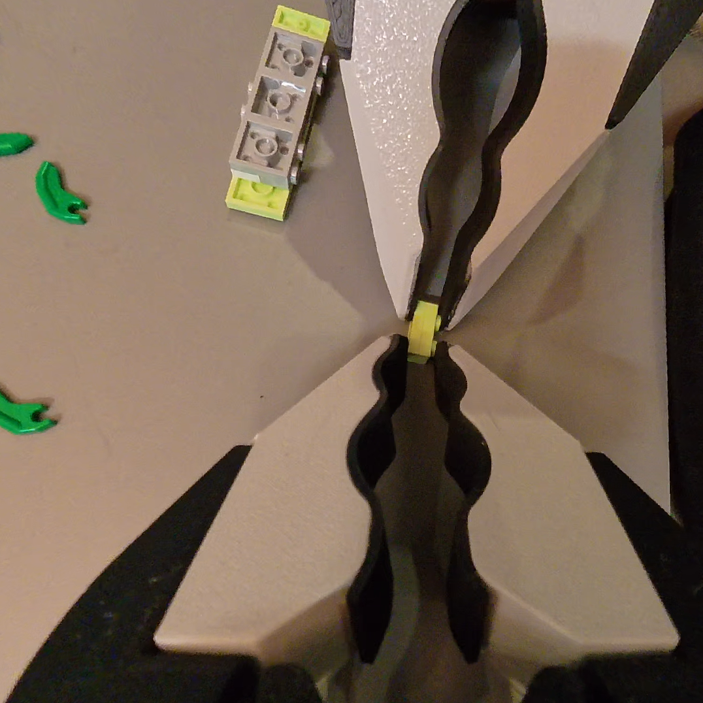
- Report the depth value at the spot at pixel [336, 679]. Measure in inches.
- about 4.8 inches
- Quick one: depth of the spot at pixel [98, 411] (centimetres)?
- about 14.5 centimetres
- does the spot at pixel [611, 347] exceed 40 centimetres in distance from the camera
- no
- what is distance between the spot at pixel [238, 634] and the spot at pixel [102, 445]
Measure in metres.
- about 0.092 metres
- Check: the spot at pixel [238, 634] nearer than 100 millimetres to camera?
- yes
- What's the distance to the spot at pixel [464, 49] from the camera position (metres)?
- about 0.190 metres
